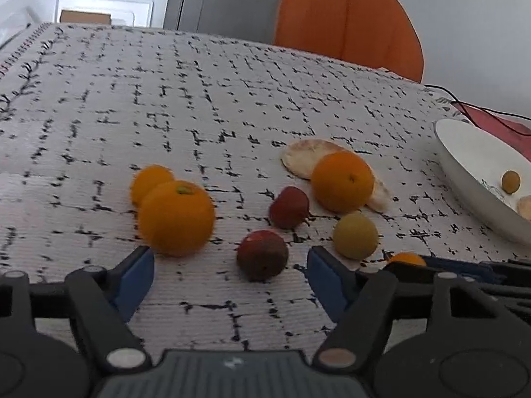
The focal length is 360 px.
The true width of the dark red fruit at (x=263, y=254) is 26 millimeters.
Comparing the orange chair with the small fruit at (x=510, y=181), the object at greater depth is the orange chair.
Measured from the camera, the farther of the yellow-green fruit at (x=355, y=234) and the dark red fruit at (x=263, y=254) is the yellow-green fruit.
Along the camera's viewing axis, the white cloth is 236 millimeters out.
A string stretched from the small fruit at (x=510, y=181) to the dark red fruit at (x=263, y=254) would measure 341 millimeters.
